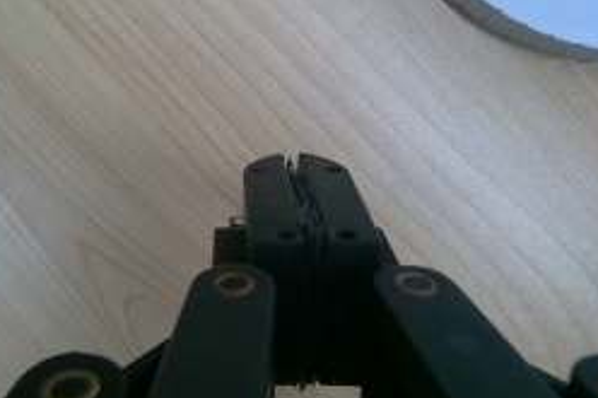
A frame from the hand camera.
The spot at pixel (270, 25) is 0 mm above the table.
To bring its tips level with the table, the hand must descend 92 mm.
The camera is 205 mm above the table.
